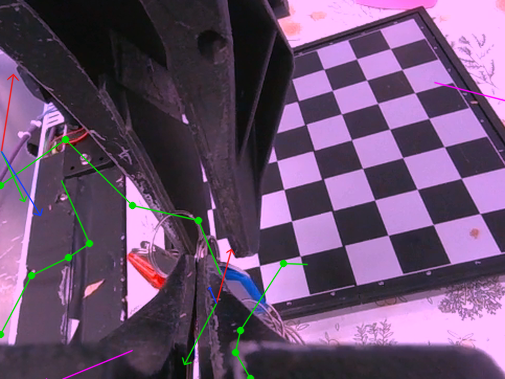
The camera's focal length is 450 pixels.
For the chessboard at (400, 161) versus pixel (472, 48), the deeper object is pixel (472, 48).
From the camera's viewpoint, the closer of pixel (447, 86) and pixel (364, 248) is pixel (364, 248).
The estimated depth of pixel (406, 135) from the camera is 0.435 meters.
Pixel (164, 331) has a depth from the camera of 0.081 meters.
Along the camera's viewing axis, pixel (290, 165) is 0.446 meters out.
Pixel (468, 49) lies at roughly 0.505 meters from the camera.
